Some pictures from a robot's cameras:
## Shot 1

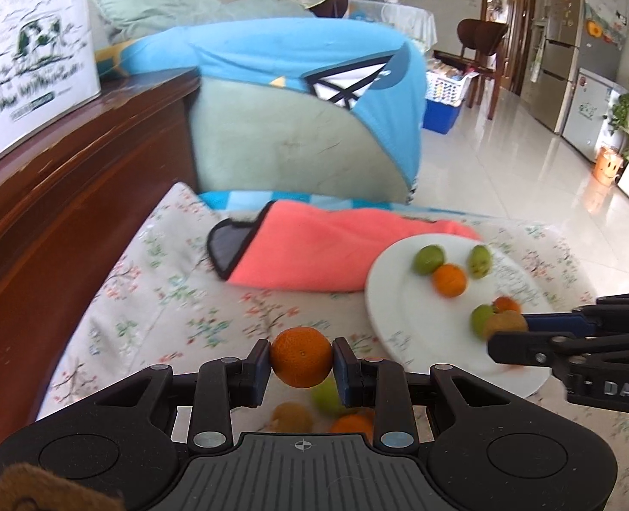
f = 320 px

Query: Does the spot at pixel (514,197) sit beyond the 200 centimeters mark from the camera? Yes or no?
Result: No.
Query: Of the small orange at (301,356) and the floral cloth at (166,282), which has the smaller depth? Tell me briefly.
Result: Pretty sure it's the small orange.
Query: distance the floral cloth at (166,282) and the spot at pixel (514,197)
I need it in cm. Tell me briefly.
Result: About 137.0 centimeters apart.
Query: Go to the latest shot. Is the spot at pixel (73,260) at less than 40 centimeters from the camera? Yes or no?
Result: Yes.
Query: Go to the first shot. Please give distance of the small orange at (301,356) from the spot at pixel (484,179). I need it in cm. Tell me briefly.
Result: It comes to 141.0 centimeters.
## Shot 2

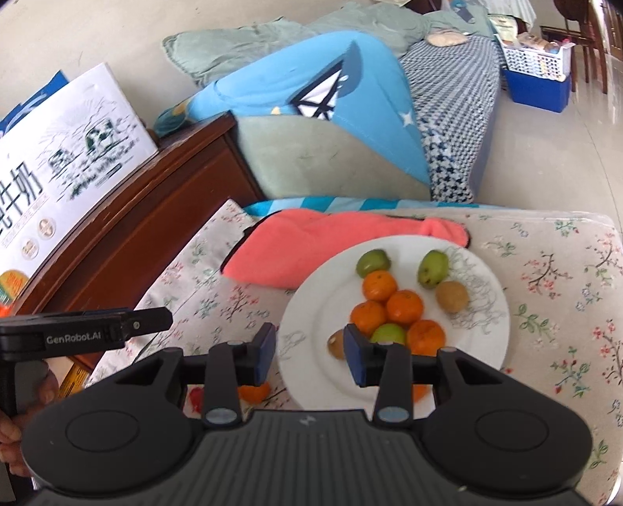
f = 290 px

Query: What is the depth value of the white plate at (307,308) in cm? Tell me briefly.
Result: About 28.7 centimeters.
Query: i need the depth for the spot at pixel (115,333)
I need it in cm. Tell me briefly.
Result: 14.6 centimeters from the camera.
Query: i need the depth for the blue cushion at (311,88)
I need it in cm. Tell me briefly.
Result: 34.1 centimeters or so.
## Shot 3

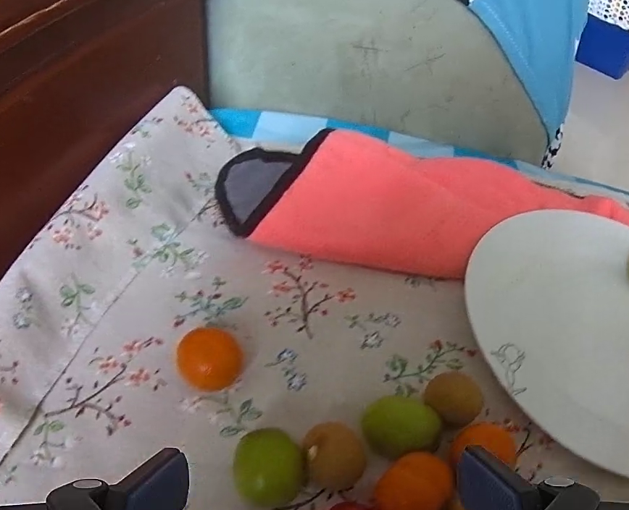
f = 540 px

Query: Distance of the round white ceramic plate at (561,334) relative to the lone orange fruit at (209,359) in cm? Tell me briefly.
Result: roughly 19.5 centimeters
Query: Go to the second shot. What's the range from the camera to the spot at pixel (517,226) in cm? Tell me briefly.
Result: Somewhere near 27.0 centimeters.
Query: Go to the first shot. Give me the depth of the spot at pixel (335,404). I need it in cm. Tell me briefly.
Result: I'd say 20.0 centimeters.
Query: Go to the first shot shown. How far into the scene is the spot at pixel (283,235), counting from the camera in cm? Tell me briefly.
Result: Depth: 31.3 centimeters.
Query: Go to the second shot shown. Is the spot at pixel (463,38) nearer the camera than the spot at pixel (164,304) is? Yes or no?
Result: No.
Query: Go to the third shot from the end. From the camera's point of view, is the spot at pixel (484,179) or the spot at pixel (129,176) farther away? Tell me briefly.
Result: Farther: the spot at pixel (484,179)
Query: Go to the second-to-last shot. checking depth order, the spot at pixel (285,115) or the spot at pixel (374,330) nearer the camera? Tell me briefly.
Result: Going with the spot at pixel (374,330).
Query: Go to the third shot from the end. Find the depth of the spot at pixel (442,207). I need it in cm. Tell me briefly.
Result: It's about 105.4 centimeters away.
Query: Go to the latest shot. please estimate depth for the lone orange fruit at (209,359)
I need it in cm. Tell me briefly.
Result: The lone orange fruit at (209,359) sits about 24.5 centimeters away.
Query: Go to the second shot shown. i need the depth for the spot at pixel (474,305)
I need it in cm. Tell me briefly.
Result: It's about 22.0 centimeters away.
